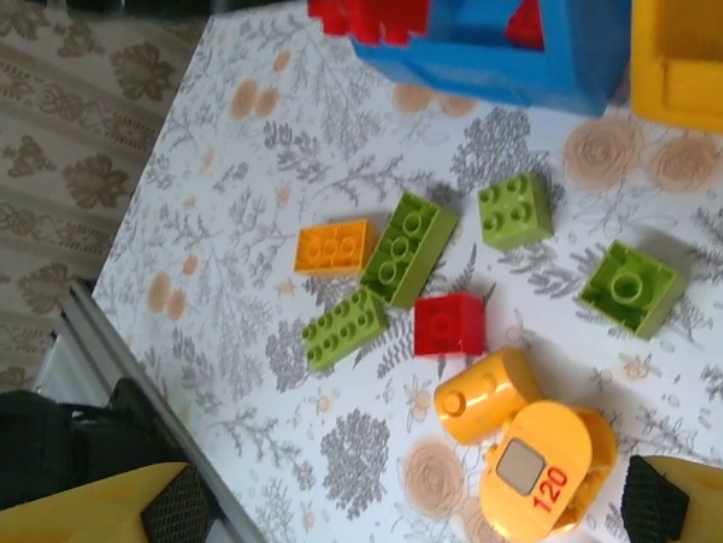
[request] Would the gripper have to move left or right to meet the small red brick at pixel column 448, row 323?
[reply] right
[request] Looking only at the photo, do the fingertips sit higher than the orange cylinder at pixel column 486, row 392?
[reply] no
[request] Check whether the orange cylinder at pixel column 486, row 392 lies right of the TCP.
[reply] yes
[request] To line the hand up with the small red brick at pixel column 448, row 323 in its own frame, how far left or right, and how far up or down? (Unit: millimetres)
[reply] 22 to the right, 75 down
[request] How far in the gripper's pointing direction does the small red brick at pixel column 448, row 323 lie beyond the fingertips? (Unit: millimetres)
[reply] 183
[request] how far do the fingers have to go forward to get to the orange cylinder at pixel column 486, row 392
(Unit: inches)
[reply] 5.6
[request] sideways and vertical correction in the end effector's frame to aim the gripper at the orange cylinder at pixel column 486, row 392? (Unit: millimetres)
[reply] 37 to the right, 88 down
